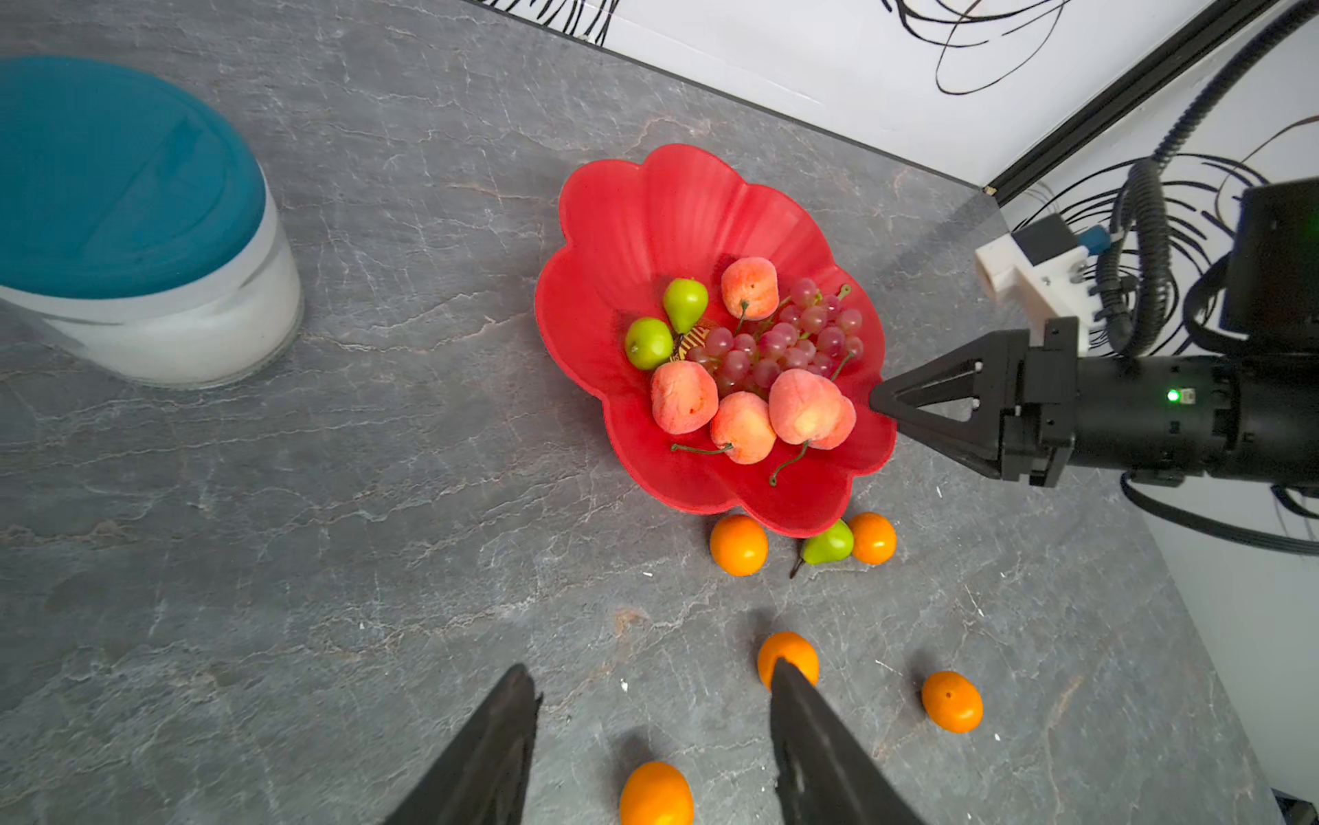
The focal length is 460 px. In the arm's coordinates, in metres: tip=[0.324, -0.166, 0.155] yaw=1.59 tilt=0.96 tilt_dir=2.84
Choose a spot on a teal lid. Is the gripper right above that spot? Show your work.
Teal lid: at (130, 176)
Spot straight below the gripper: (520, 661)
Offset right in the picture: about -0.154 m
Offset up in the picture: about 0.138 m
Picture right, in the arm's axes = (cos(yaw), sin(yaw)) = (cos(1.59), sin(1.59)) = (-0.019, 1.000)
Picture up, in the arm's axes = (-sin(yaw), cos(yaw)) = (-1.000, -0.019)
Move = offset right * picture right + offset up * picture up = -0.154 * (-0.019, 1.000) + 0.138 * (-1.000, -0.019) = (-0.135, -0.157) m
New position = tip + move = (0.324, -0.166) + (-0.135, -0.157) = (0.189, -0.323) m
Distance to move = sqrt((-0.135)^2 + (-0.157)^2) = 0.207 m
Lined up (within 0.02 m)? 0.207 >= 0.02, so no
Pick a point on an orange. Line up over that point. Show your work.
Orange: at (955, 706)
Spot straight below the gripper: (520, 661)
Offset right in the picture: about 0.261 m
Offset up in the picture: about -0.027 m
Picture right, in the arm's axes = (cos(yaw), sin(yaw)) = (cos(1.59), sin(1.59)) = (-0.019, 1.000)
Picture up, in the arm's axes = (-sin(yaw), cos(yaw)) = (-1.000, -0.019)
Move = offset right * picture right + offset up * picture up = 0.261 * (-0.019, 1.000) + (-0.027) * (-1.000, -0.019) = (0.022, 0.262) m
New position = tip + move = (0.324, -0.166) + (0.022, 0.262) = (0.346, 0.096) m
Distance to move = sqrt(0.022^2 + 0.262^2) = 0.263 m
Already lined up (within 0.02 m)? 0.263 >= 0.02, so no
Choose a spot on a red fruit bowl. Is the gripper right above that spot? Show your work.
Red fruit bowl: at (666, 218)
Spot straight below the gripper: (520, 661)
Offset right in the picture: about 0.067 m
Offset up in the picture: about 0.265 m
Picture right, in the arm's axes = (cos(yaw), sin(yaw)) = (cos(1.59), sin(1.59)) = (-0.019, 1.000)
Picture up, in the arm's axes = (-sin(yaw), cos(yaw)) = (-1.000, -0.019)
Move = offset right * picture right + offset up * picture up = 0.067 * (-0.019, 1.000) + 0.265 * (-1.000, -0.019) = (-0.266, 0.062) m
New position = tip + move = (0.324, -0.166) + (-0.266, 0.062) = (0.058, -0.104) m
Distance to move = sqrt((-0.266)^2 + 0.062^2) = 0.273 m
Lined up (within 0.02 m)? 0.273 >= 0.02, so no
